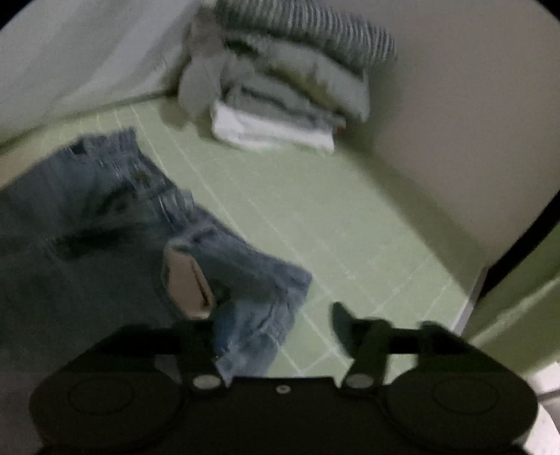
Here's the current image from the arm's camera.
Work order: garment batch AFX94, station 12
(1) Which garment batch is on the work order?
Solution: The work order lists garment batch AFX94.
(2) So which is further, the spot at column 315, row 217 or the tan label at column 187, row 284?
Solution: the spot at column 315, row 217
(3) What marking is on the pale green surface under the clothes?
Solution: Thin grid lines
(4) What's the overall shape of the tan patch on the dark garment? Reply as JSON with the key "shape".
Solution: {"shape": "roughly rectangular"}
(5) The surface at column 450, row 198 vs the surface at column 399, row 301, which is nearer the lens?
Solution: the surface at column 399, row 301
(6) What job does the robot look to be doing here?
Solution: Folding and stacking clothes
